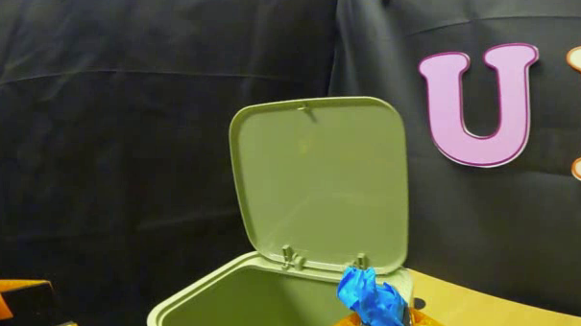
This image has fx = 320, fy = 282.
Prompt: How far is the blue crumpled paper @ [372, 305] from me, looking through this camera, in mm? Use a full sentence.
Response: From where the picture was taken, the blue crumpled paper @ [372, 305] is about 118 mm away.

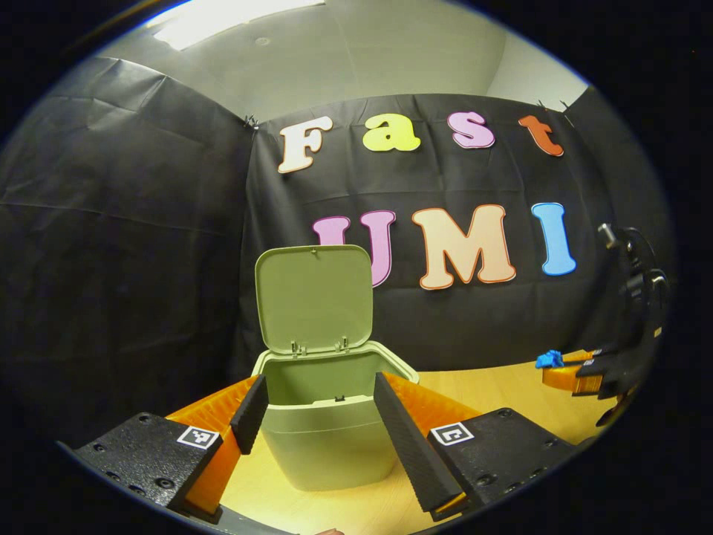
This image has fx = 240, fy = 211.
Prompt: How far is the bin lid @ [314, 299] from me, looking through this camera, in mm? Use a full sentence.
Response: From where the picture was taken, the bin lid @ [314, 299] is about 371 mm away.

